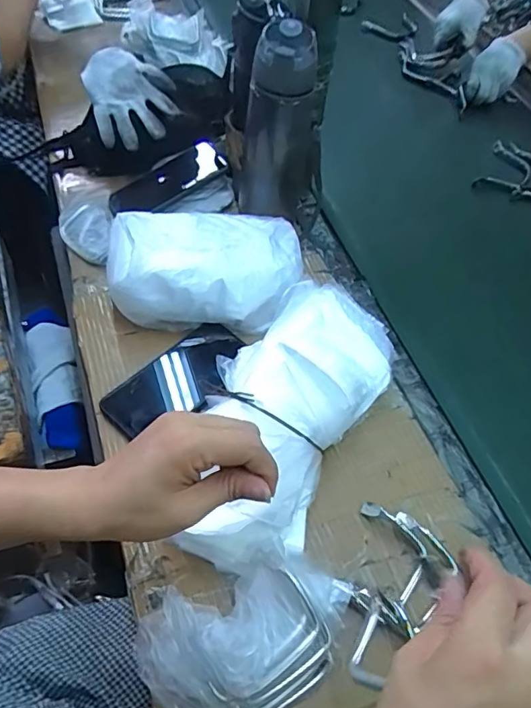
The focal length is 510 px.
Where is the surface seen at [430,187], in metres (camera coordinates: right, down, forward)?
(0.258, -0.257, 0.817)

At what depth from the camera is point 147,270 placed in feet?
1.768

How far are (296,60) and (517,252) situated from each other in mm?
424

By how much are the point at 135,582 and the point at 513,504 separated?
0.490m

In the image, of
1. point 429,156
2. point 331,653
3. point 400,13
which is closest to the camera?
point 331,653

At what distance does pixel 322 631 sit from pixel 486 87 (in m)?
0.926

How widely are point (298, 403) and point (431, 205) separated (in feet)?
1.580

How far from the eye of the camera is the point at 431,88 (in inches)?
38.28

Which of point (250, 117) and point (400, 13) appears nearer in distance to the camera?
point (250, 117)

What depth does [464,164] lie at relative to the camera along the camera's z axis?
844mm

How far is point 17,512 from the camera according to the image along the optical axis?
0.973 ft

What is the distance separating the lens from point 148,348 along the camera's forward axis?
0.561 m

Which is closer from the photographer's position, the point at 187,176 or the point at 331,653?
the point at 331,653

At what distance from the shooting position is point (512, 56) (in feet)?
2.930

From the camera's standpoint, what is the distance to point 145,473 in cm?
29.5

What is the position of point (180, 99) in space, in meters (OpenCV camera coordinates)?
(-0.139, -0.413, 0.870)

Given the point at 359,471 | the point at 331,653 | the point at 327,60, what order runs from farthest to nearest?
the point at 327,60 > the point at 359,471 > the point at 331,653

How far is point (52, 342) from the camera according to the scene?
899 millimetres

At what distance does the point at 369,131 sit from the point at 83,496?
30.92 inches

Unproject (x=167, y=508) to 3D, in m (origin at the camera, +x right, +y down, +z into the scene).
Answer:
(-0.059, 0.093, 0.294)

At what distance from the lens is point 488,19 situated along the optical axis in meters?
1.134

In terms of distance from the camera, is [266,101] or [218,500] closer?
[218,500]

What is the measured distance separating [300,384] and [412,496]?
0.529ft
